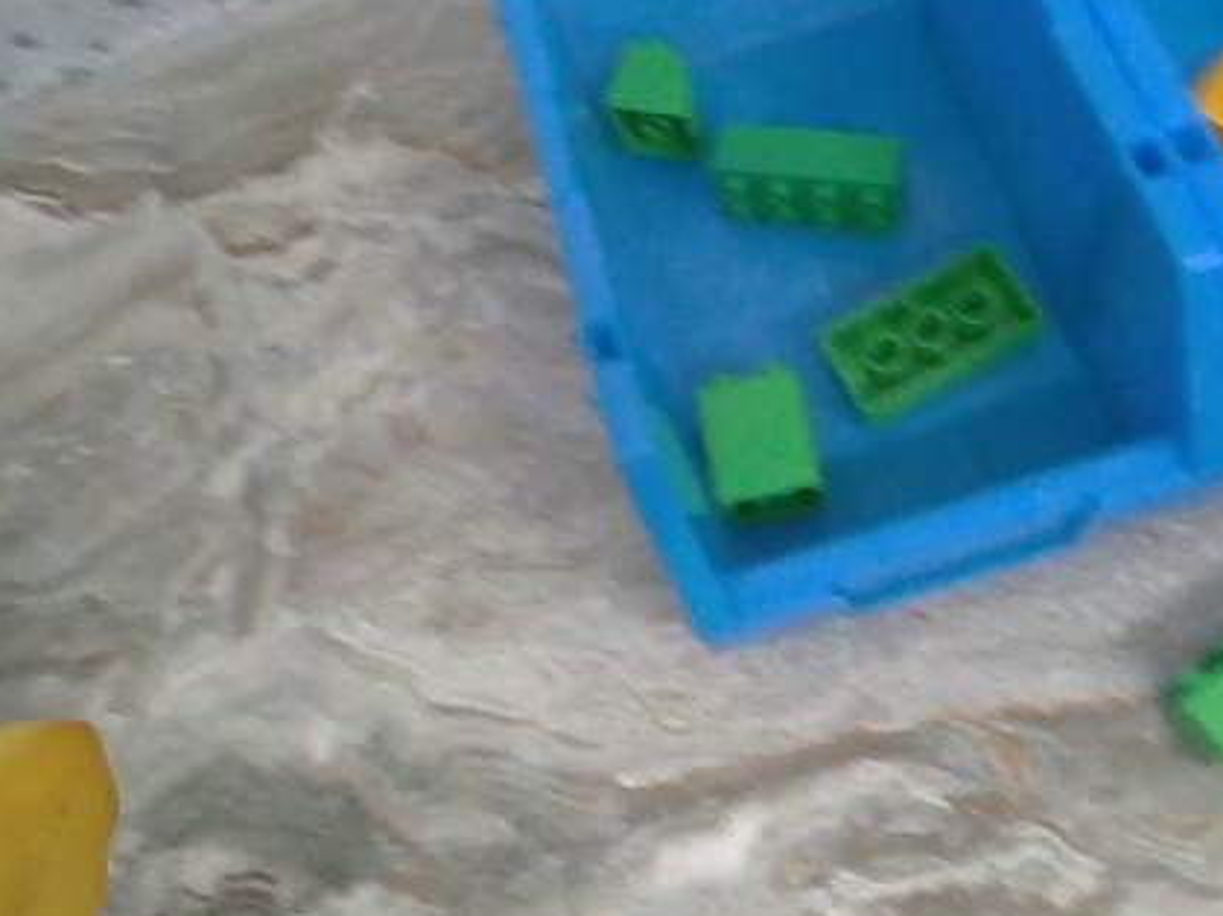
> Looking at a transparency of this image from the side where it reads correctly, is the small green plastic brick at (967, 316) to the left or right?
Right.
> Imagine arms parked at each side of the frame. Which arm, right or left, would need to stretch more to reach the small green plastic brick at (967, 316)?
Left.
